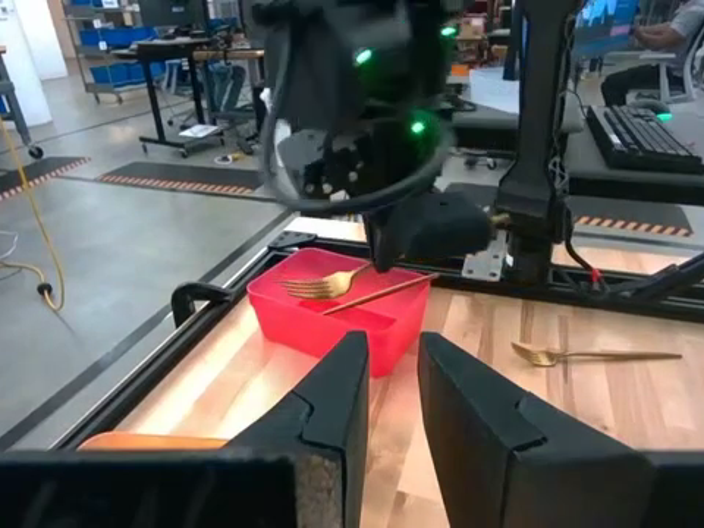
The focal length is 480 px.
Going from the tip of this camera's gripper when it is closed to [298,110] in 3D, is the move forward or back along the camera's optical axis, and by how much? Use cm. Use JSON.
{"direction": "forward", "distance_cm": 15.6}

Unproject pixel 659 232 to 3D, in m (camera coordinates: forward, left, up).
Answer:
(2.514, -1.634, 0.168)

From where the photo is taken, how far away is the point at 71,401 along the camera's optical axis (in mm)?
1663

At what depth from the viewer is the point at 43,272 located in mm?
2488

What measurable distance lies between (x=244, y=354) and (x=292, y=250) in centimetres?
22.5

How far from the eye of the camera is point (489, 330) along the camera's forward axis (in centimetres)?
56.6

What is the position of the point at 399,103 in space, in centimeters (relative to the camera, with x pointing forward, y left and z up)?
(30.0, -3.0, 10.1)

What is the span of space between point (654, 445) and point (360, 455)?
446mm

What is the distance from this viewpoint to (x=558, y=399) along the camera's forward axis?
46.3cm

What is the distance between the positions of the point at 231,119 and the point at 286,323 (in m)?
4.480

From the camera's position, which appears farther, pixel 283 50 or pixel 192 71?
pixel 192 71

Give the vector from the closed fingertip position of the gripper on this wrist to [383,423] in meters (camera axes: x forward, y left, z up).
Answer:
(0.337, -0.020, -0.130)

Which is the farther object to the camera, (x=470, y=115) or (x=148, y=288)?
(x=148, y=288)

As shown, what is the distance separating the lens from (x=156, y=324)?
2055mm

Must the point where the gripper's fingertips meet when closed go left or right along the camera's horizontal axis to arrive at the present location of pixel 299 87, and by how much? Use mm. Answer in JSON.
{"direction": "left", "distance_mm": 38}

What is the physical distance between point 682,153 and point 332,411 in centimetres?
101.0

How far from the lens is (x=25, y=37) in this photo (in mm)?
4880

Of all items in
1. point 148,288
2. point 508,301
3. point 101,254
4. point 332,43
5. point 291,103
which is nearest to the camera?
point 332,43

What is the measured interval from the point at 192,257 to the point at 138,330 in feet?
2.156

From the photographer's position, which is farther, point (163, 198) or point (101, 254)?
point (163, 198)

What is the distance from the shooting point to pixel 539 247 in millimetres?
599

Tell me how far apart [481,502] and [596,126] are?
1.168 m

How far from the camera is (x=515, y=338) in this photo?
0.553 meters

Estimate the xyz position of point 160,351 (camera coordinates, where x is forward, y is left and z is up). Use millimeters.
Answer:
(527, 214, -97)

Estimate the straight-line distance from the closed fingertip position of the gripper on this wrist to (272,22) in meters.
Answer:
0.210

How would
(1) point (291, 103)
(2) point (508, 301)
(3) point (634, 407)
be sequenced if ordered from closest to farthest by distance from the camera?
(1) point (291, 103) < (3) point (634, 407) < (2) point (508, 301)

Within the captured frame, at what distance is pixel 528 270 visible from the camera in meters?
0.615
